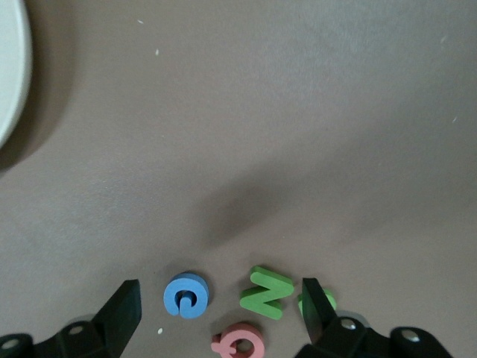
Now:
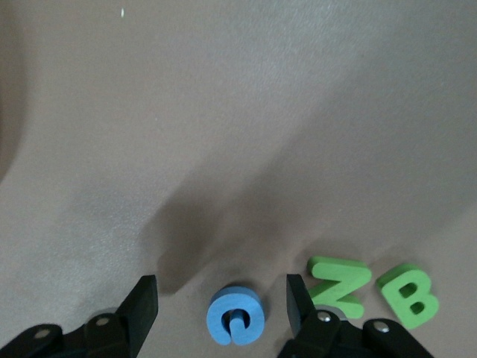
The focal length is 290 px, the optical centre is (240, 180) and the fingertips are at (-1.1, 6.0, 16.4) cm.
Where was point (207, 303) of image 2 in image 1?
[167, 281]
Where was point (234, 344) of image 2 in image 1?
[180, 316]
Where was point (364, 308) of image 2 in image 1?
[283, 313]
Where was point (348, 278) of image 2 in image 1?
[276, 288]
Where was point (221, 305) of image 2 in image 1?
[177, 285]
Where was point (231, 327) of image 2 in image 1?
[181, 303]
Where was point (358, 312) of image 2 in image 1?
[277, 314]
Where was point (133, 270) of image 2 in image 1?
[118, 242]
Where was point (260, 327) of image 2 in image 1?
[202, 308]
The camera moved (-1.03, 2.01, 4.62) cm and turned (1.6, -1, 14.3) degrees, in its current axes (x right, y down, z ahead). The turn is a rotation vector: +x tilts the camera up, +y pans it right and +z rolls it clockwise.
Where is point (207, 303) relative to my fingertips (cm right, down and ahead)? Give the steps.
In image 1: (167, 281)
Lens distortion: small
With the camera's turn undone = (167, 281) rotated by (-1.6, 1, -14.3) degrees = (200, 304)
Disparity in x = 200 - 207 = -7 px, too small to triangulate
Estimated depth ≈ 16.2 cm
Right of the camera = (x - centre x) · depth / focal length = (207 - 240) · 16.2 / 290 = -1.8 cm
Down from the camera = (y - centre y) · depth / focal length = (303 - 180) · 16.2 / 290 = 6.9 cm
From the fingertips = (right, down, depth) - fingertips = (-1.8, 6.9, 16.2) - (-1.1, 6.0, 16.4) = (-0.7, 0.9, -0.2) cm
If I closed now, would that point be between the fingertips? yes
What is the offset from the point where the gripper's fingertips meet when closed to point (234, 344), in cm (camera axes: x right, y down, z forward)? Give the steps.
In image 1: (180, 316)
Lens distortion: small
With the camera's turn undone = (180, 316) rotated by (-1.6, 1, -14.3) degrees = (221, 336)
Disparity in x = 221 - 234 = -13 px
Pixels from centre = 221 - 240 = -19 px
Depth = (focal length · move right - pixels from centre · move ahead) / disparity = (290 · (-1.03) - (-19) · 4.62) / (-13) = (-298.7 - (-87.78)) / (-13) = -210.92 / (-13) = 16.2 cm
Right of the camera = (x - centre x) · depth / focal length = (234 - 240) · 16.2 / 290 = -0.3 cm
Down from the camera = (y - centre y) · depth / focal length = (344 - 180) · 16.2 / 290 = 9.2 cm
From the fingertips = (right, down, depth) - fingertips = (-0.3, 9.2, 16.2) - (-1.1, 6.0, 16.4) = (0.8, 3.2, -0.2) cm
If I closed now, would that point be between the fingertips? no
